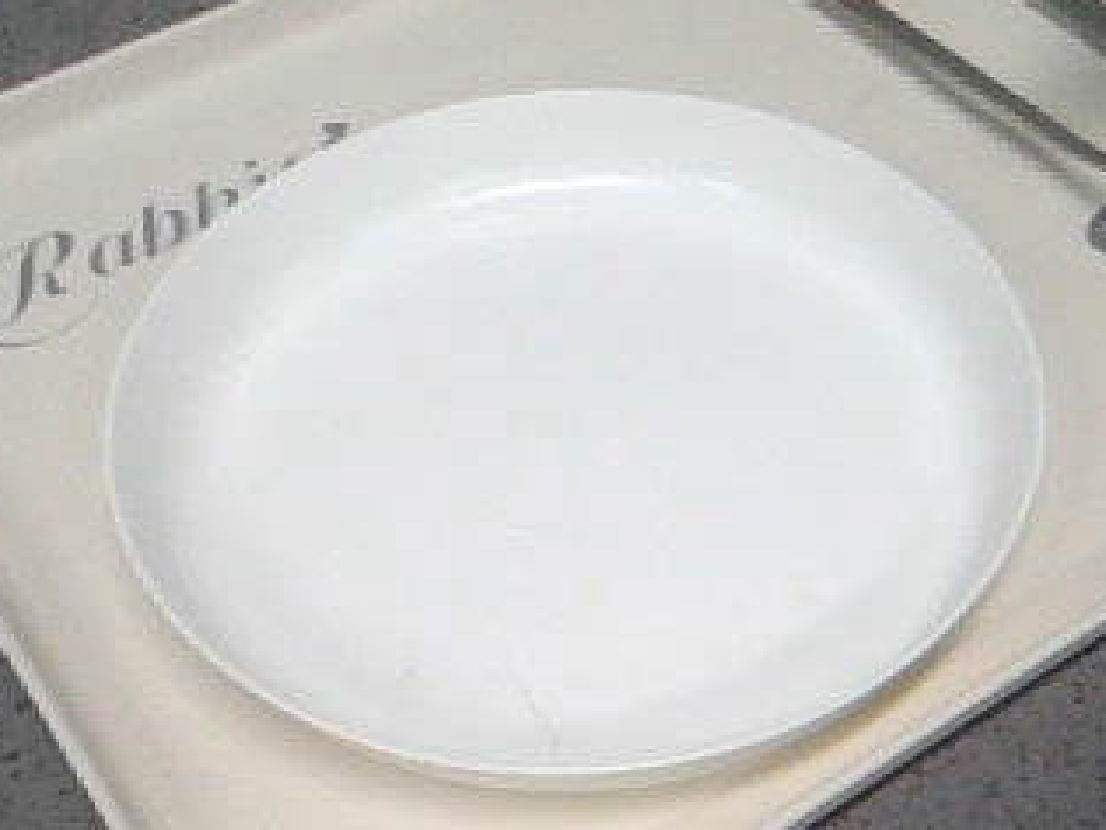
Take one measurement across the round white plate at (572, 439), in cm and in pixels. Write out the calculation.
True size ≈ 18.1 cm
Edges: (110, 437), (1041, 437)
Size in the image = 1041 - 110 = 931 px
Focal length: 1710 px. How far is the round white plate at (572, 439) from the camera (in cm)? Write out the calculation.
Depth = focal length × true size / size in the image = 1710 × 18.1 / 931 = 33.2 cm
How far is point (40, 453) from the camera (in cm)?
35.6
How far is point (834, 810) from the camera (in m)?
0.305
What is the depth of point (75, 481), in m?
0.351
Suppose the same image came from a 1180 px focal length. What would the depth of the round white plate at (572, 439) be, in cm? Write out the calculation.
Depth = focal length × true size / size in the image = 1180 × 18.1 / 931 = 22.9 cm
